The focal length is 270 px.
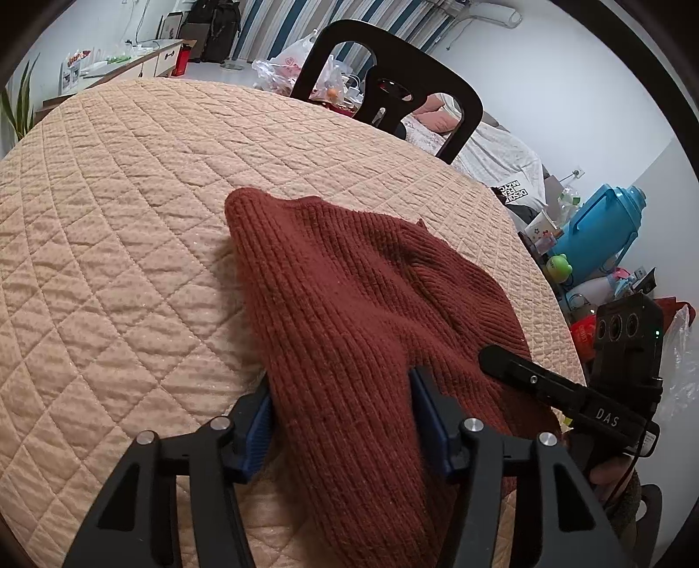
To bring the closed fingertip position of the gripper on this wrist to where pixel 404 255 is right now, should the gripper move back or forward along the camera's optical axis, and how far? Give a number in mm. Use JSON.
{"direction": "forward", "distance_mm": 25}

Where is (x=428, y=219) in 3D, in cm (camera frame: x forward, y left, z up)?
(27.3, -9.2, 8.9)

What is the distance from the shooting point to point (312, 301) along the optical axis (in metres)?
0.101

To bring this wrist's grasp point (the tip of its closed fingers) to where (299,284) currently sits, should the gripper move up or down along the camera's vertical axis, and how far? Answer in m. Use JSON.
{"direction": "up", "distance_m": 0.041}

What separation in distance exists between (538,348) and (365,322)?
0.935ft

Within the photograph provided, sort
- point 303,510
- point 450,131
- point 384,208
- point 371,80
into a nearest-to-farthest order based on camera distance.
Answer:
point 303,510
point 384,208
point 371,80
point 450,131

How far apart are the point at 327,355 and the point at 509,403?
4.41 inches

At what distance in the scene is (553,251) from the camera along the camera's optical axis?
0.498 meters

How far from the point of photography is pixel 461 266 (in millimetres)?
169

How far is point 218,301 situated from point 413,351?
0.097 meters

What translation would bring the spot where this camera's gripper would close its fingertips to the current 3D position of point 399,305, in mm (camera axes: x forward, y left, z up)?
(5, -28, 33)

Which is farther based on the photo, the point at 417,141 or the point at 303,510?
the point at 417,141

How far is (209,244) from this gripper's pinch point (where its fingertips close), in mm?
101

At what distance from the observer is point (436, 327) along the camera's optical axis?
13.8 centimetres

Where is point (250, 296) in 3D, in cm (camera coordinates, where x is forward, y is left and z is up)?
(10.7, 3.9, 0.2)

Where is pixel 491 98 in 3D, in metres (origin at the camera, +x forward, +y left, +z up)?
(1.777, -1.444, 1.988)

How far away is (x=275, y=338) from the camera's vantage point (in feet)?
0.315

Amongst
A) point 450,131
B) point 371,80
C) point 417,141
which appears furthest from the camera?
point 450,131

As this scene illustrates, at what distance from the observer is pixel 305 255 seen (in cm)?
11.6

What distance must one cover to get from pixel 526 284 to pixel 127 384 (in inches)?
17.94

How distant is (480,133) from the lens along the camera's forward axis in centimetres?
175.8

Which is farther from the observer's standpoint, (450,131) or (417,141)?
(450,131)

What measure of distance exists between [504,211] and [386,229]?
19.25 inches

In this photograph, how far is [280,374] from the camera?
0.092 meters

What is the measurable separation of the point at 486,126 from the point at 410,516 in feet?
8.485

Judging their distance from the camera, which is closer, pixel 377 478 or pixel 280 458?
pixel 377 478

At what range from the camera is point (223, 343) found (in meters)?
0.115
